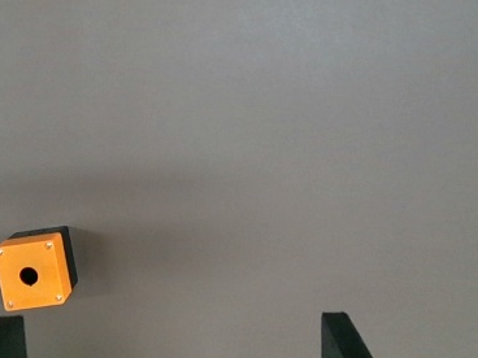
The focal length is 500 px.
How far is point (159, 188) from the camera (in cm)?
63.5
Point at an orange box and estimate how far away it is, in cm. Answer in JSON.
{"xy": [35, 260], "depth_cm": 58.5}
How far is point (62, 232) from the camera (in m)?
0.630
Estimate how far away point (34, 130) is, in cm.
62.8
